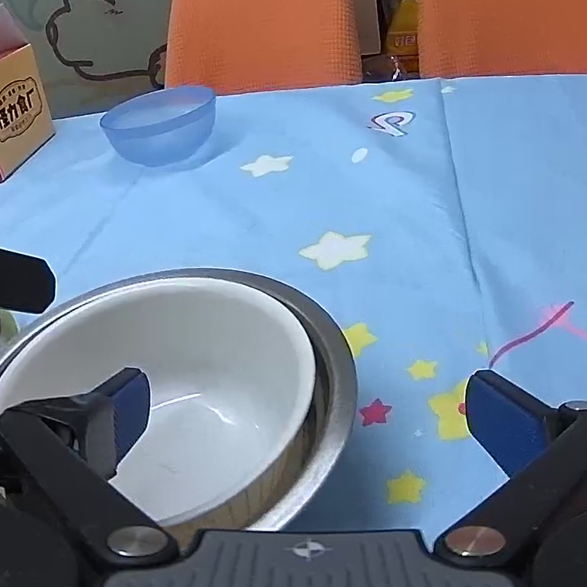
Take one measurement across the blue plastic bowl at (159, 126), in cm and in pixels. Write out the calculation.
Real size: about 8.9 cm
Edge pixels: (108, 142), (216, 113)
Apparent size = sqrt((216 - 108)^2 + (142 - 113)^2) = 112 px
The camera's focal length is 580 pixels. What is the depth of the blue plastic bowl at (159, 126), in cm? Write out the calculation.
Distance from the camera = focal length * real size / apparent size = 580 * 8.9 / 112 = 46.1 cm
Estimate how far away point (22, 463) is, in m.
0.069
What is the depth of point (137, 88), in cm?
165.5
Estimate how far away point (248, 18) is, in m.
0.961
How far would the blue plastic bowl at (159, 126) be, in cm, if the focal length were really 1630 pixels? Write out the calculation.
Distance from the camera = focal length * real size / apparent size = 1630 * 8.9 / 112 = 129.5 cm
